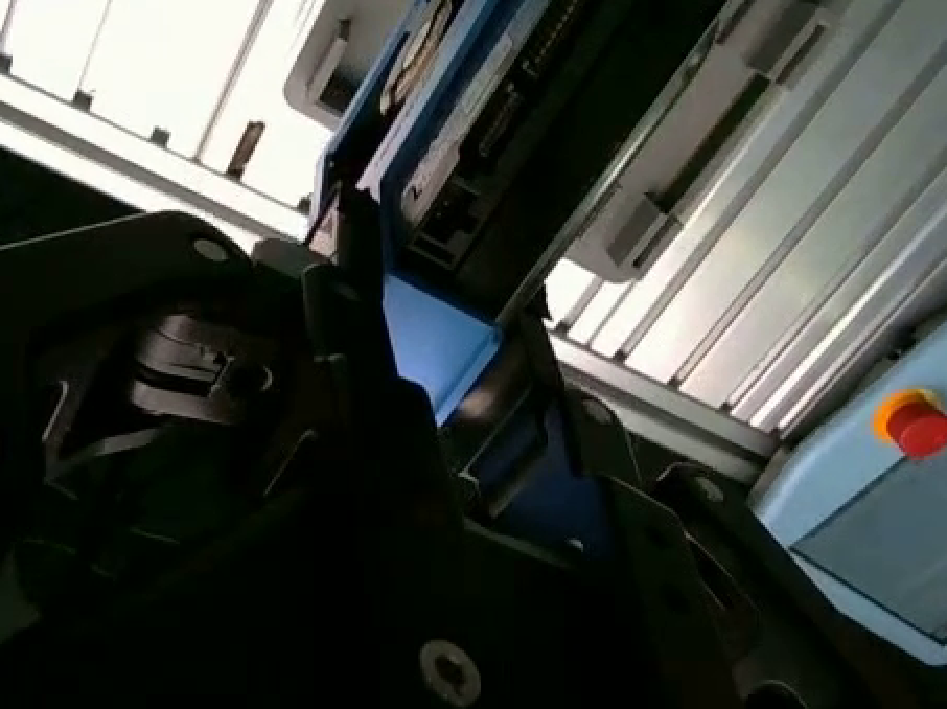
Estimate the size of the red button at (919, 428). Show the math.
Physical span ≈ 3.0 cm
Edges: (898, 407), (940, 449)
Span in the image = √((940 − 898)² + (449 − 407)²) = 59 px
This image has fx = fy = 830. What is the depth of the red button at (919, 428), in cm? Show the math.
Depth = focal length × physical span ÷ span in the image = 830 × 3.0 ÷ 59 = 42.2 cm
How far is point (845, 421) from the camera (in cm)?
45.9
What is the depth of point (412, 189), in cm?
14.4
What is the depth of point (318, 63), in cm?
38.2
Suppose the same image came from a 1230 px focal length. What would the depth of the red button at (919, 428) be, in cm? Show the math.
Depth = focal length × physical span ÷ span in the image = 1230 × 3.0 ÷ 59 = 62.5 cm
